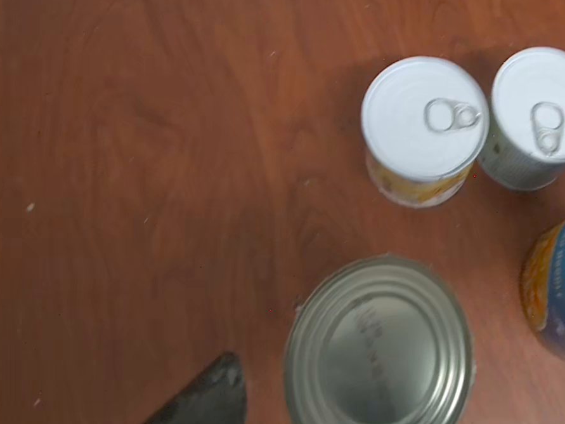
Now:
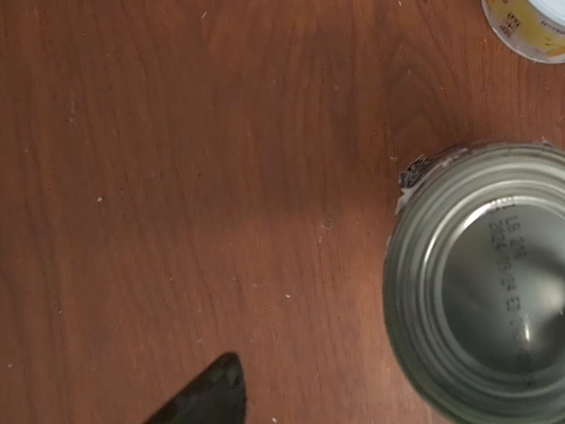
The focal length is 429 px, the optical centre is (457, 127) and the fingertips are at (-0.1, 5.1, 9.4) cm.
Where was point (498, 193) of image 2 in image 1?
[358, 293]
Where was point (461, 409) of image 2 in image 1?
out of view
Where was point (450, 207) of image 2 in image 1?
[326, 311]
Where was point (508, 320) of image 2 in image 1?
[375, 384]
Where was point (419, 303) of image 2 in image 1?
[309, 388]
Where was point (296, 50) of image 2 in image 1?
[224, 233]
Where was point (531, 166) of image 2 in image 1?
[378, 269]
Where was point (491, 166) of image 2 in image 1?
[352, 276]
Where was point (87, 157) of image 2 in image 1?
[29, 363]
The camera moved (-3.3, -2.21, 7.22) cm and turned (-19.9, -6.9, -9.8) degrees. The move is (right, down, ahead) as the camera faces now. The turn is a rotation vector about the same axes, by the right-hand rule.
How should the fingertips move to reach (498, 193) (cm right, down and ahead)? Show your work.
Same point in image 1: (358, 293)
Lens distortion: small
With the camera's turn undone = (358, 293) rotated by (19.9, 6.9, 9.8) degrees = (403, 122)
Parallax in x = 403 - 498 = -95 px
Pixels from centre = 403 - 457 = -54 px
Depth = (focal length * move right - pixels from centre * move ahead) / parallax = (429 * (-3.3) - (-54) * 7.22) / (-95) = (-1415.7 - (-389.88)) / (-95) = -1025.82 / (-95) = 10.8 cm
Right of the camera = (x - centre x) * depth / focal length = (498 - 457) * 10.8 / 429 = 1.0 cm
Down from the camera = (y - centre y) * depth / focal length = (193 - 127) * 10.8 / 429 = 1.7 cm
From the fingertips = (right, down, depth) - fingertips = (1.0, 1.7, 10.8) - (-0.1, 5.1, 9.4) = (1.1, -3.4, 1.4) cm
Between the fingers? no
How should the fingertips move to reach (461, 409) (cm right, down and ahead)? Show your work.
Same point in image 1: out of view, so can't triangulate
Estimated depth ≈ 11.1 cm
Right of the camera ≈ 0.1 cm
Down from the camera ≈ 6.8 cm
From the fingertips = (right, down, depth) - fingertips = (0.1, 6.8, 11.1) - (-0.1, 5.1, 9.4) = (0.2, 1.7, 1.7) cm
Between the fingers? no
